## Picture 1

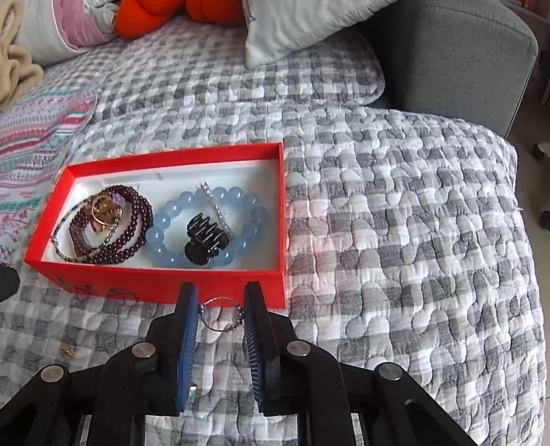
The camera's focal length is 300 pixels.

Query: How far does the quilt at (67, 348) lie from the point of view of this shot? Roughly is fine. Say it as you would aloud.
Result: One hundred seventy-seven millimetres.
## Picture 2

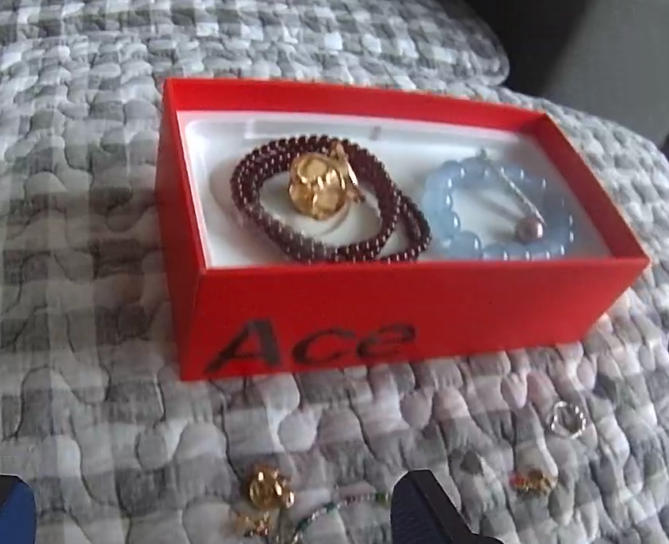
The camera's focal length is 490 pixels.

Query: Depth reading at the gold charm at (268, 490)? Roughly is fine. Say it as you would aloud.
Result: One hundred seventy-two millimetres.
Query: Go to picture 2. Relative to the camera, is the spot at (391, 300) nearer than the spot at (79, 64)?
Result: Yes.
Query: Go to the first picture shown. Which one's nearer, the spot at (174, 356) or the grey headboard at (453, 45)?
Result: The spot at (174, 356).
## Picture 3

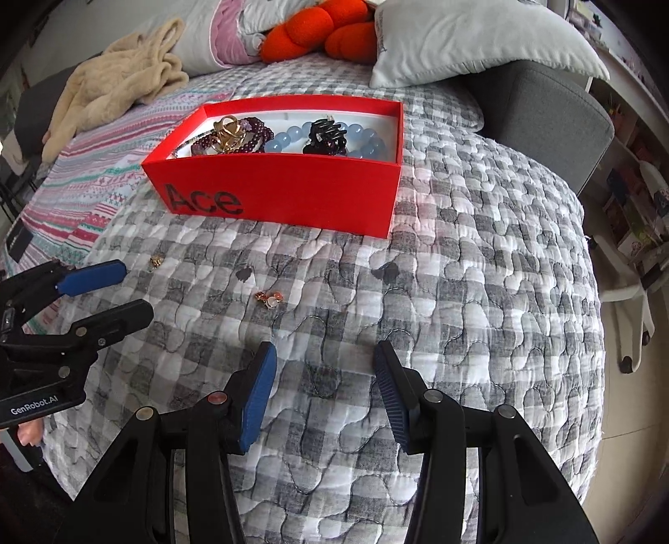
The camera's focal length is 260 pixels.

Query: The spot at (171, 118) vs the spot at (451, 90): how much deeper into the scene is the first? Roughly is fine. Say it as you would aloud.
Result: Seventy millimetres.
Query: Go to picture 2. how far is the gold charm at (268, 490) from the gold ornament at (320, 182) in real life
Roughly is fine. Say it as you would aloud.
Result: One hundred eight millimetres.
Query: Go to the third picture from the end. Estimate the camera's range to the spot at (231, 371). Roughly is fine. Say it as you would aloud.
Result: One hundred seventy-two millimetres.
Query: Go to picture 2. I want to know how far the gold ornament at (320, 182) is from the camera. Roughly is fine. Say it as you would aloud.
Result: Two hundred nine millimetres.
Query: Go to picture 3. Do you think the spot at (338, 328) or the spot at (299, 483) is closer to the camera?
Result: The spot at (299, 483).
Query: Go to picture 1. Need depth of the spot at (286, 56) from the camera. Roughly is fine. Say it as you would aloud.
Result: Four hundred six millimetres.
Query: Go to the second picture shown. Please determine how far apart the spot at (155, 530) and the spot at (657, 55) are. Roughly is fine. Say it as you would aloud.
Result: Five hundred thirty-three millimetres.
